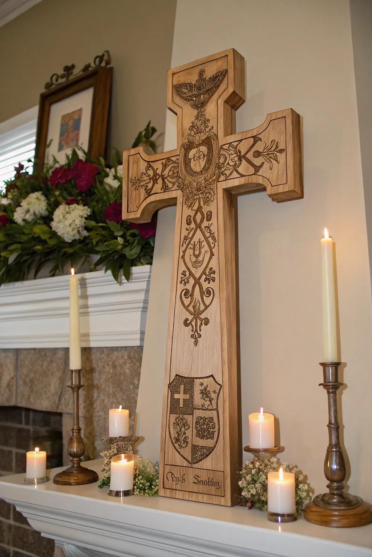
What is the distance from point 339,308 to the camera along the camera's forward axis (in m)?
1.06

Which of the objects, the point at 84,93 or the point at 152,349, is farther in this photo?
the point at 84,93

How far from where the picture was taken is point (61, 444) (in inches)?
83.7

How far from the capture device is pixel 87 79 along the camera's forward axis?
6.94ft

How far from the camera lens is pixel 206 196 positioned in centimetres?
122

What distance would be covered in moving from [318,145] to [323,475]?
2.34ft

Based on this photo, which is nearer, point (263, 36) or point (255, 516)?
point (255, 516)

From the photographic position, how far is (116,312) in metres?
1.64

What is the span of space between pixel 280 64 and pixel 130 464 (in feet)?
3.32

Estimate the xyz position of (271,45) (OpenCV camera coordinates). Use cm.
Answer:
(21, -58, 126)

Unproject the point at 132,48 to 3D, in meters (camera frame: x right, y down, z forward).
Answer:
(-0.21, -0.91, 2.01)

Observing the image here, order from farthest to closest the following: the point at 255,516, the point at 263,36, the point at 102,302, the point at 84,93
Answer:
the point at 84,93 > the point at 102,302 > the point at 263,36 > the point at 255,516

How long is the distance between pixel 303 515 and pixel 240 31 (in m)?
1.16

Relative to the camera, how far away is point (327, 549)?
32.6 inches

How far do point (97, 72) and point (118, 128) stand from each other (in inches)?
10.7

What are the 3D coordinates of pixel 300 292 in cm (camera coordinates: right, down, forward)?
(25, 3, 112)

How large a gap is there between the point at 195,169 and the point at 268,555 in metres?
0.85

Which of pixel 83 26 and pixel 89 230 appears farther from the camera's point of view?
pixel 83 26

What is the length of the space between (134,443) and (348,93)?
3.18 feet

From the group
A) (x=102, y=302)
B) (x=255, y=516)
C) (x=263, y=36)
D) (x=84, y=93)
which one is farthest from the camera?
(x=84, y=93)

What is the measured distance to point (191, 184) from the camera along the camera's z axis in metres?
1.25

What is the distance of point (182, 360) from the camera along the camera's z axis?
117 centimetres

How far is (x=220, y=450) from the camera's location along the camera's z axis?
3.52ft
